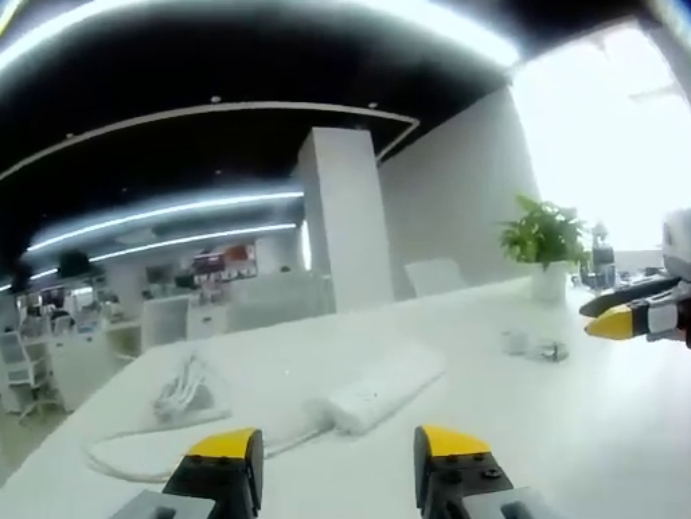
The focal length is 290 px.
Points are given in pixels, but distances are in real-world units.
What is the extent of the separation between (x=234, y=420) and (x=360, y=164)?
320.9cm

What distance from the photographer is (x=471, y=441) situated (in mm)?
79

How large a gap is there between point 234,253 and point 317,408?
165.65 inches

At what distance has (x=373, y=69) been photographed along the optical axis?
227.9cm

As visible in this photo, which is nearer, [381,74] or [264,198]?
[381,74]

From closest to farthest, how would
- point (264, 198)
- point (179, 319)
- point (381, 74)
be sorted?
point (179, 319)
point (381, 74)
point (264, 198)

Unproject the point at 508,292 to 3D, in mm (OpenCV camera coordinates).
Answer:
(638, 108, 979)

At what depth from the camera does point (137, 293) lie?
11.596 ft

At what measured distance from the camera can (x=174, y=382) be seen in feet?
1.05

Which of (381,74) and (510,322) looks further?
(381,74)

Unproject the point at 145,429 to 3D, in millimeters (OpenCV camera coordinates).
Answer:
(-245, 200, 239)

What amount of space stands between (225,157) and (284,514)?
12.561 feet

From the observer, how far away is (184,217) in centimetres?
392.5

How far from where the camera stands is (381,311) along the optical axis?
92.2 centimetres

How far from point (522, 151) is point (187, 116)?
324.9 cm

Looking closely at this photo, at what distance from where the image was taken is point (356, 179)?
316.8 cm

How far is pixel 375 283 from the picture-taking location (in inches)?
124.00

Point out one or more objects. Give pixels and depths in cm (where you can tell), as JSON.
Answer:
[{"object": "white desk", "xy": [589, 432]}, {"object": "long white plastic power strip", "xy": [385, 386], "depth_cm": 30.4}]
